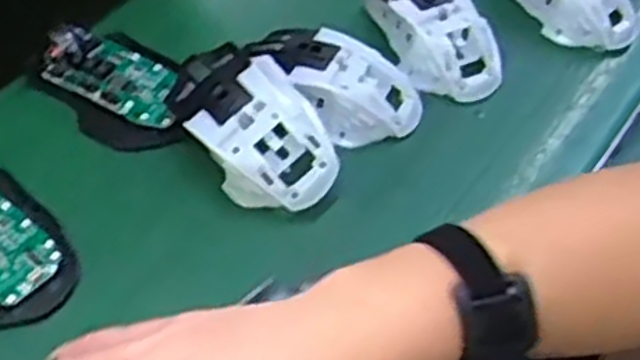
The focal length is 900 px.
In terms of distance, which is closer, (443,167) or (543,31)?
(443,167)

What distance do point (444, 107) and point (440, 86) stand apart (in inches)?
0.53

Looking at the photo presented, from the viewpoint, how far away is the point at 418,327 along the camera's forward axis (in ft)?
1.24

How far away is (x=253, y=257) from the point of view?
515 mm

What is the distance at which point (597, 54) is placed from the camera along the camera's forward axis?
59.6 cm

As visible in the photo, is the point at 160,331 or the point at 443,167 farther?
the point at 443,167

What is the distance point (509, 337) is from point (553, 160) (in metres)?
0.20

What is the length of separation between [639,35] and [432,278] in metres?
0.31

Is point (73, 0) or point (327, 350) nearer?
point (327, 350)

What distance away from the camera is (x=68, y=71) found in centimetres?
54.6

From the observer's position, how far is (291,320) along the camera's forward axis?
1.247 ft

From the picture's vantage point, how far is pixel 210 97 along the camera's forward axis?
50.6 cm

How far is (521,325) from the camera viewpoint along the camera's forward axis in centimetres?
38.8

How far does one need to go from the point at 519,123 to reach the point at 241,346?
266mm

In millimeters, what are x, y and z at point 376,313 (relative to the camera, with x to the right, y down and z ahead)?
(24, 56, 381)

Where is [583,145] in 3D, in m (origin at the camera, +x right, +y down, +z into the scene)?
(0.167, -0.022, 0.565)

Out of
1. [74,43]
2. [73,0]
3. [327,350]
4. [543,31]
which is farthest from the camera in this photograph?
[73,0]

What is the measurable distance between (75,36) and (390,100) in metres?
0.19

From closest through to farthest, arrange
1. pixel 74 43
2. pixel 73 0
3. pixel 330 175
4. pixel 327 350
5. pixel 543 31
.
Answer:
pixel 327 350 < pixel 330 175 < pixel 74 43 < pixel 543 31 < pixel 73 0

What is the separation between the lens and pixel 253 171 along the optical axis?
1.598 feet

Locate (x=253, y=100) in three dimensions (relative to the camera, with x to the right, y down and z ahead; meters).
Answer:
(-0.036, -0.043, 0.494)

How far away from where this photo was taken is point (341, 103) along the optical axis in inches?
20.82

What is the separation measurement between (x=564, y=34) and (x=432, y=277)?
0.903 feet
